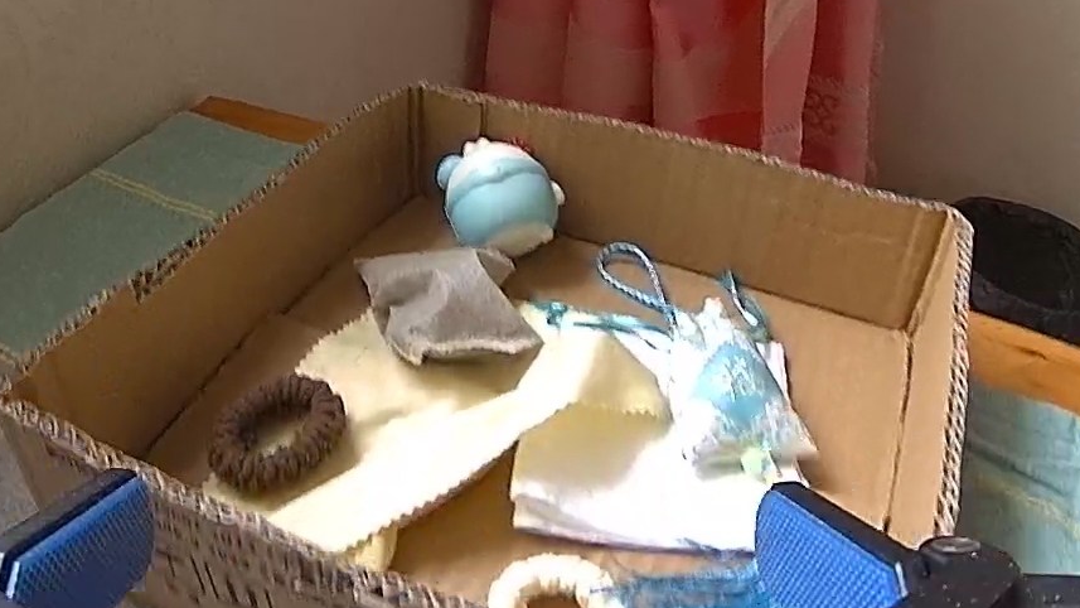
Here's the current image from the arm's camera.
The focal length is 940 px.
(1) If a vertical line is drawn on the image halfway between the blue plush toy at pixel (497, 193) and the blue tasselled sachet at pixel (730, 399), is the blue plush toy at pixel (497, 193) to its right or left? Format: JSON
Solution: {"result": "left"}
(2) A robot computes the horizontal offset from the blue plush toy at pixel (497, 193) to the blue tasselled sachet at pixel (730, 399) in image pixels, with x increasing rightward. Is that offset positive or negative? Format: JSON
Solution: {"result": "positive"}
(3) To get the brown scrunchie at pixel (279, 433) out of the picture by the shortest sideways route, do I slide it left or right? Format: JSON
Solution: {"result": "left"}
